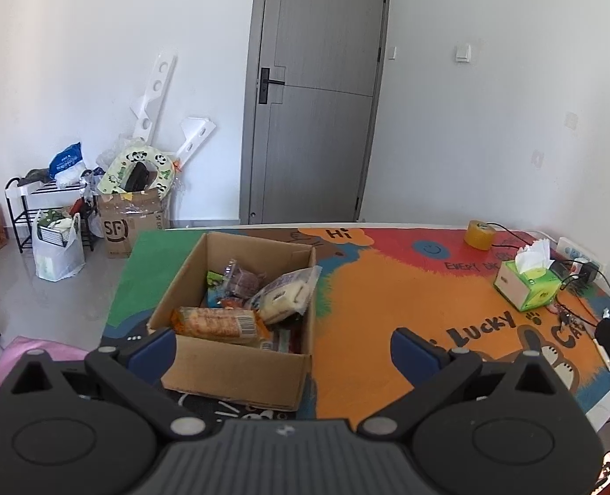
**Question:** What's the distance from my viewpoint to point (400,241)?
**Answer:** The camera is 0.73 m from point (400,241).

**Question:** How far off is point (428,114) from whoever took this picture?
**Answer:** 1.52 m or so.

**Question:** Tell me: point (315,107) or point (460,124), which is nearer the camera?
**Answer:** Point (460,124), I think.

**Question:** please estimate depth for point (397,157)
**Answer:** It's 1.85 m away.

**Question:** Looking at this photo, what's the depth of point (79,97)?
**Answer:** About 1.49 m.

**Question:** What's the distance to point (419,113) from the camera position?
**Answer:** Point (419,113) sits about 1.59 m away.

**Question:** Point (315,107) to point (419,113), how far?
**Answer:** It comes to 0.68 m.

